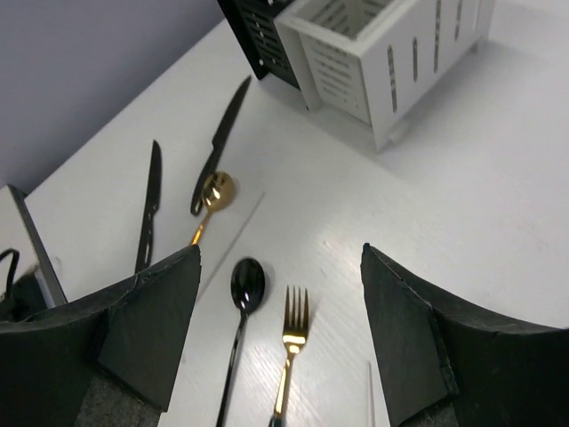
Question: How far away from the viewer does pixel (x=515, y=56) sit?
Answer: I'd estimate 373mm.

Question: Is pixel (x=309, y=342) nearer than 100mm to the camera or not?
Answer: no

Question: What depth would a depth sensor at the camera report for pixel (x=240, y=91)?
Answer: 482mm or so.

Question: Check if pixel (x=436, y=405) is closer to camera than pixel (x=132, y=292).
Answer: yes

Question: Give me the depth of pixel (x=453, y=51).
Answer: Roughly 354mm.

Question: What distance is pixel (x=436, y=375) from the camera at?
Answer: About 70mm.

Question: Estimate the distance that separates pixel (x=515, y=56) and pixel (x=436, y=375).
Answer: That's roughly 421mm.

